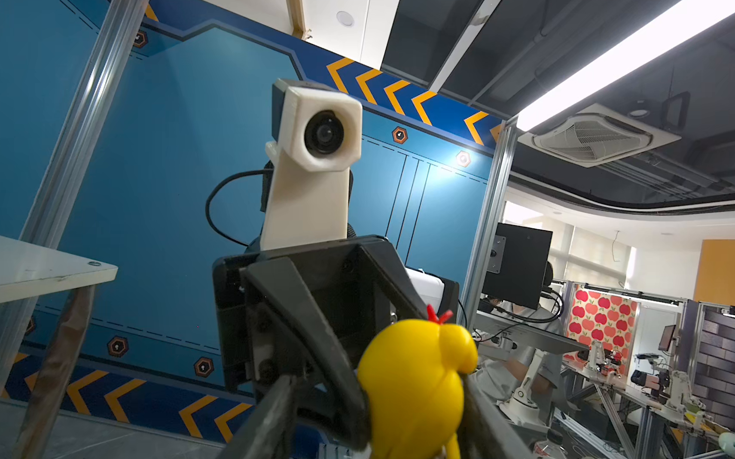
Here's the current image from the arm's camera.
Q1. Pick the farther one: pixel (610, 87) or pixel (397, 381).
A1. Pixel (610, 87).

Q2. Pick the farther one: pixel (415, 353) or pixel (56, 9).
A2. Pixel (56, 9).

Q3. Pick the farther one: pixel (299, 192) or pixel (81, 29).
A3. Pixel (81, 29).

